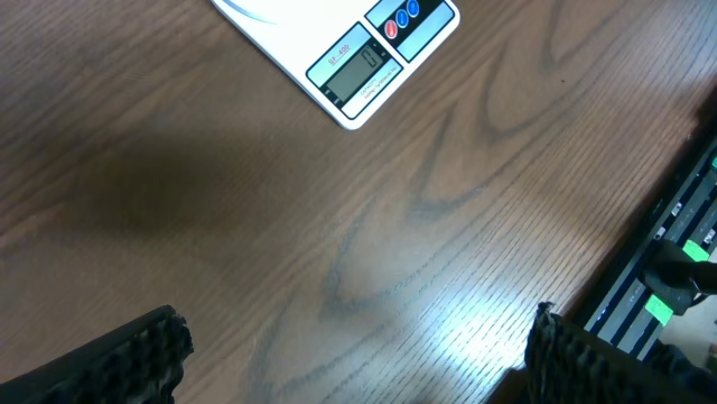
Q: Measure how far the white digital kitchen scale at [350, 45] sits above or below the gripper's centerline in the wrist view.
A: 5.6 centimetres up
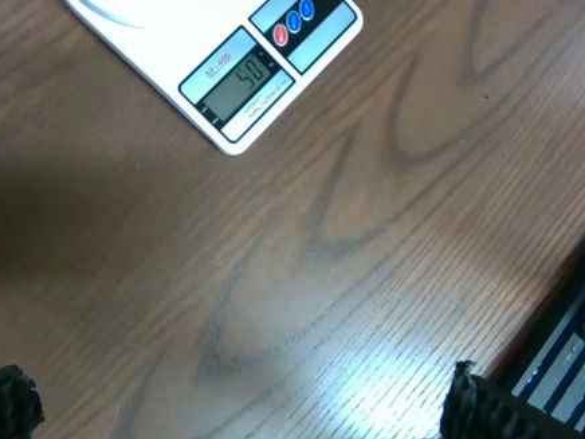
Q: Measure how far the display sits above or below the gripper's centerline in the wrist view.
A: 4.3 centimetres up
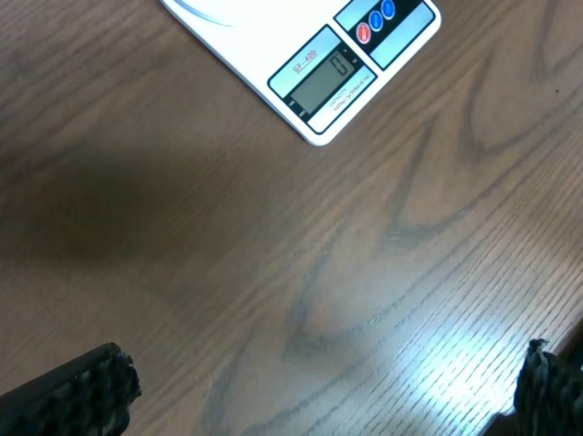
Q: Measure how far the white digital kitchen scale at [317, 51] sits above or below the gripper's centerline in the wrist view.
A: 5.6 centimetres up
